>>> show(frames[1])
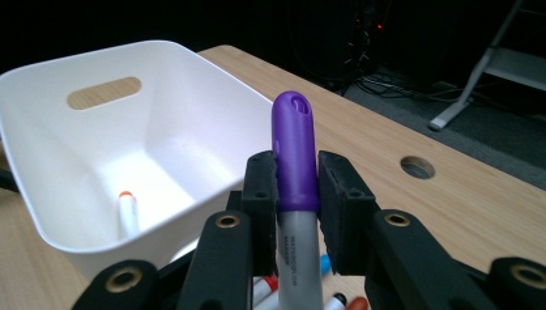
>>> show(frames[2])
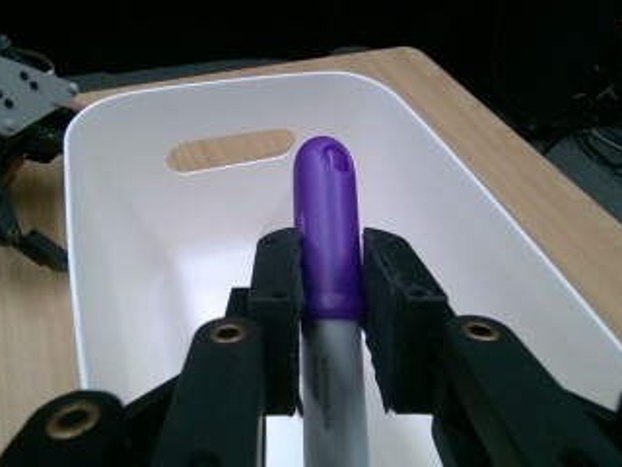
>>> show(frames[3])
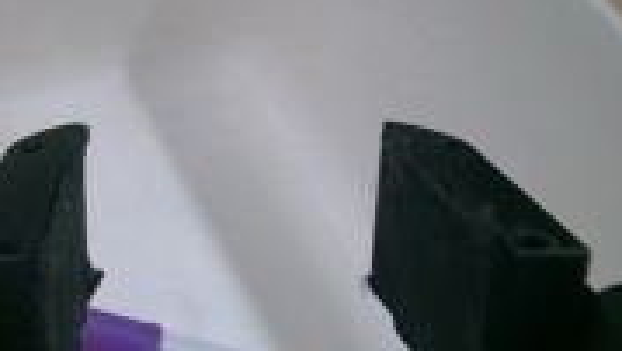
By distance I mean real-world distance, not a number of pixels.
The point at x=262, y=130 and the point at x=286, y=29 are 44 mm apart.
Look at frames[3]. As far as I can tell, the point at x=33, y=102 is 301 mm from the camera.
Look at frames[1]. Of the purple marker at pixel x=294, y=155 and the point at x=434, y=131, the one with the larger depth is the point at x=434, y=131.
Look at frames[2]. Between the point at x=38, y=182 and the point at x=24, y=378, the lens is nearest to the point at x=24, y=378.
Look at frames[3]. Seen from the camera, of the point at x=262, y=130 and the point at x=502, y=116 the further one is the point at x=262, y=130.
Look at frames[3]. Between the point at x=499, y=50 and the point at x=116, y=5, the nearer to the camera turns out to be the point at x=499, y=50.
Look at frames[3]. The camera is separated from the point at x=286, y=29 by 316 mm.
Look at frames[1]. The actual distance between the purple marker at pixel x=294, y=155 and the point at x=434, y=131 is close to 1723 mm.
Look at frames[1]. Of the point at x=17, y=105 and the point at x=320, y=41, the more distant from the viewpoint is the point at x=320, y=41.
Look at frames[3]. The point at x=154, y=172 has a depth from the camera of 304 mm.
